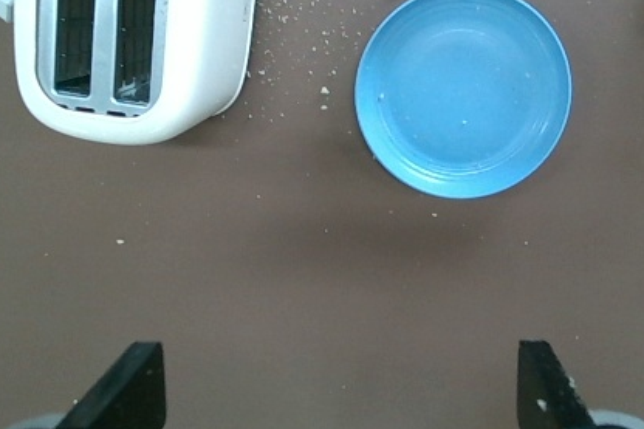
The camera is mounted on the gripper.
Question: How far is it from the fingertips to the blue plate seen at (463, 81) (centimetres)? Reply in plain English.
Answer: The blue plate is located 42.3 cm from the end effector's fingertips.

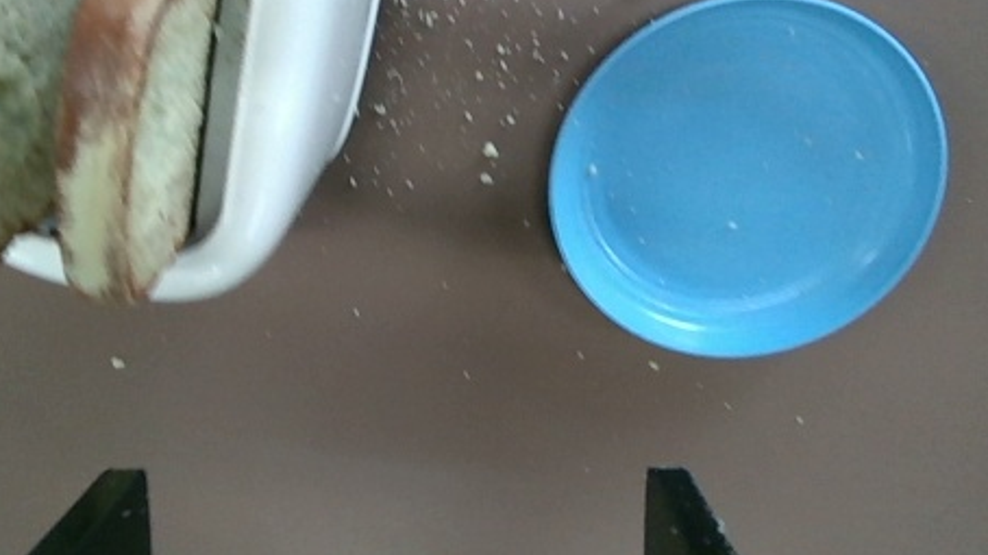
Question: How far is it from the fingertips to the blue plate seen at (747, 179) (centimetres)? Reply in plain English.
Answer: The blue plate is located 33.0 cm from the end effector's fingertips.

